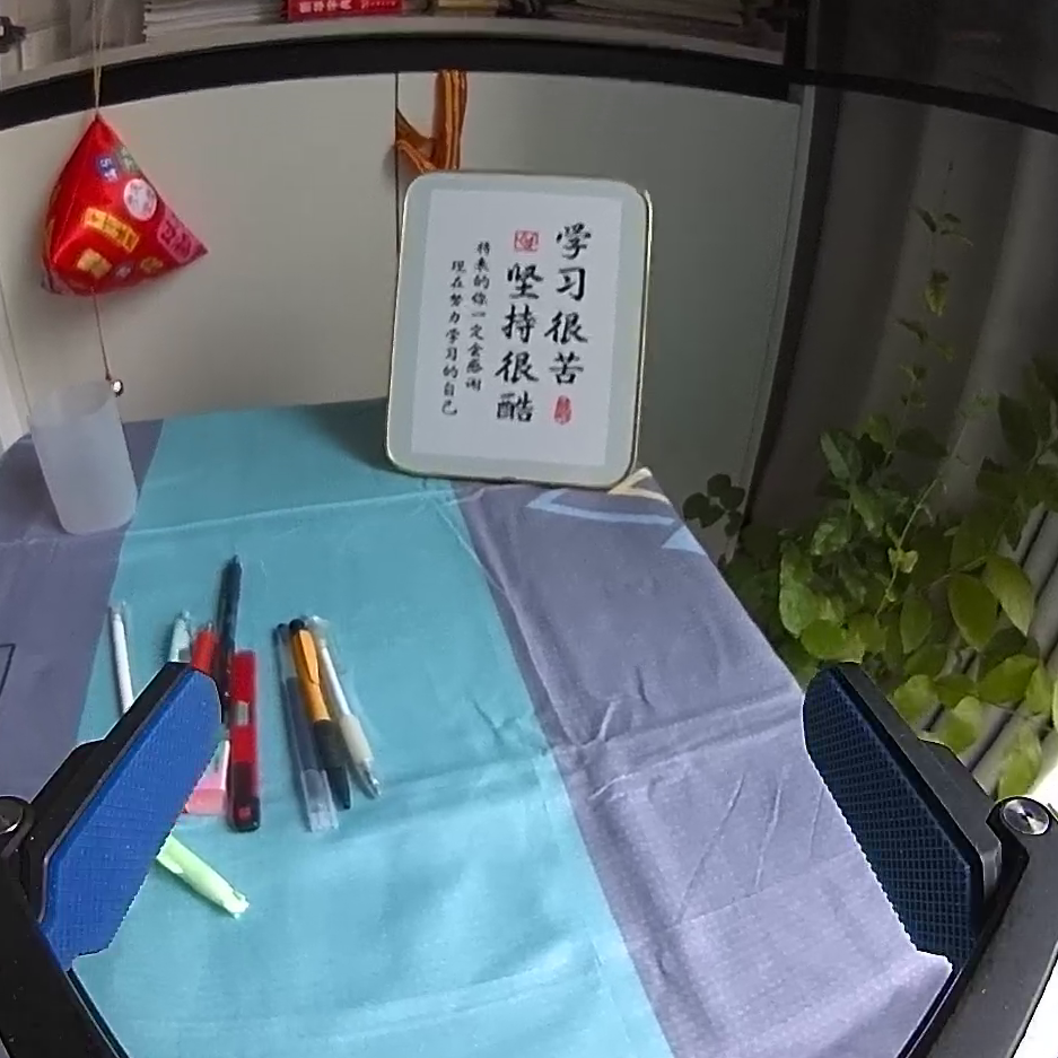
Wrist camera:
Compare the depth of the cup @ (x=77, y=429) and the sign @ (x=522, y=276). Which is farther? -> The sign is farther.
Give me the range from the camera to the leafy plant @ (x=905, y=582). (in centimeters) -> That's 58.3 cm.
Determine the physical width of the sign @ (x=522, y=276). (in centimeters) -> 18.8 cm wide.
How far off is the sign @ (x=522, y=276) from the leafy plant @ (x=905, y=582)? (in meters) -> My estimate is 0.451 m.
